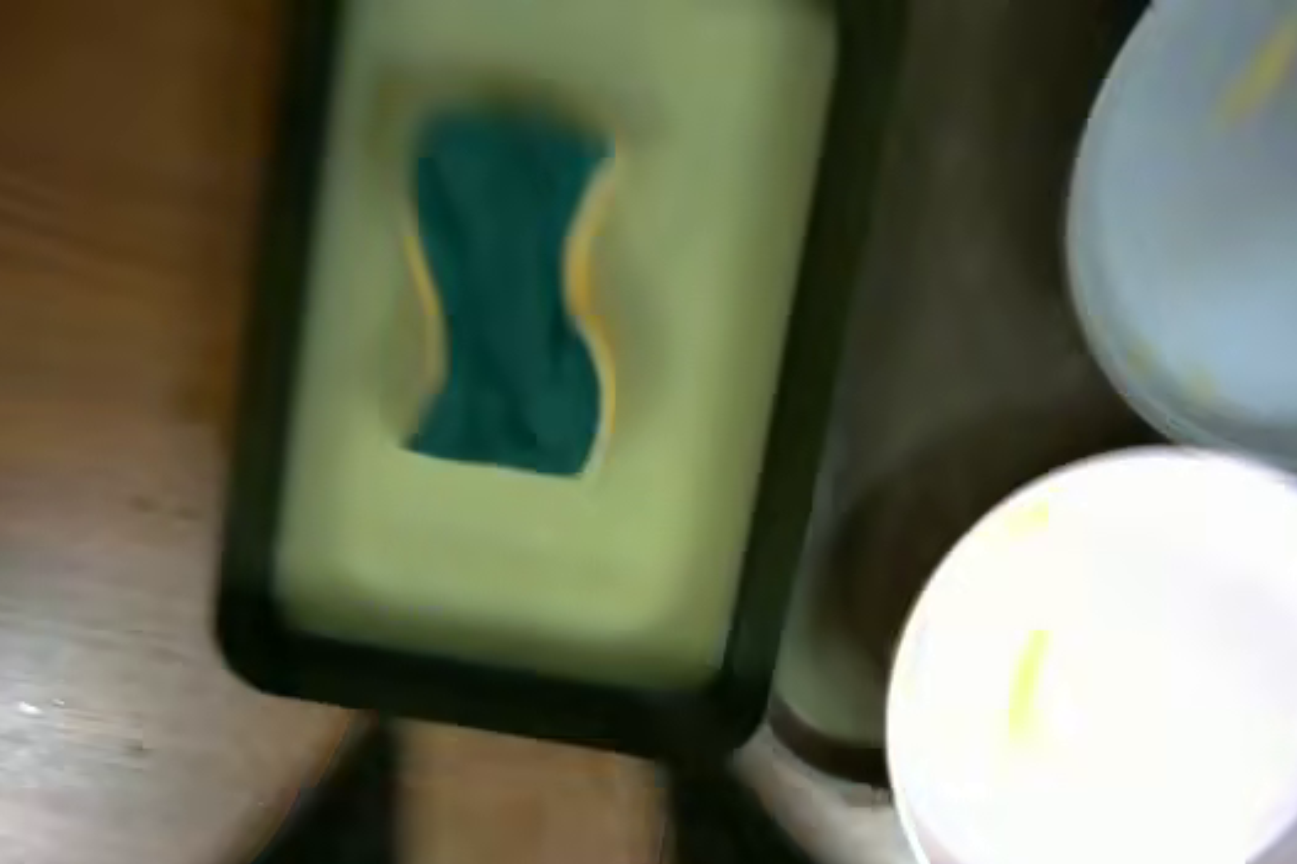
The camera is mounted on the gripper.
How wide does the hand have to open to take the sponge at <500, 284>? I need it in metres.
Something like 0.058 metres.

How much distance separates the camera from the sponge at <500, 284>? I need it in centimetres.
25.6 centimetres, roughly.

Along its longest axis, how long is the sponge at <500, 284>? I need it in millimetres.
It measures roughly 113 millimetres.

